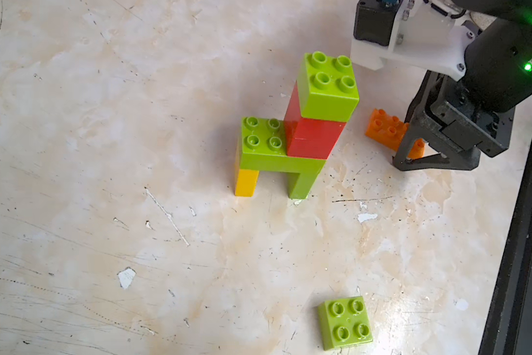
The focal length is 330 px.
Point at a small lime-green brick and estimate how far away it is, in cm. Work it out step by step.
Position in the image: (345, 322)
Edge pixels: (320, 326), (368, 318)
Size in pixels = √((368 - 320)² + (326 - 318)²) = 49 px
True size ≈ 3.6 cm
Distance = focal length × true size / size in pixels = 330 × 3.6 / 49 = 24.2 cm
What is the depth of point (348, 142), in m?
0.33
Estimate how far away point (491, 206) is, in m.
0.34
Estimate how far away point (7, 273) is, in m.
0.21
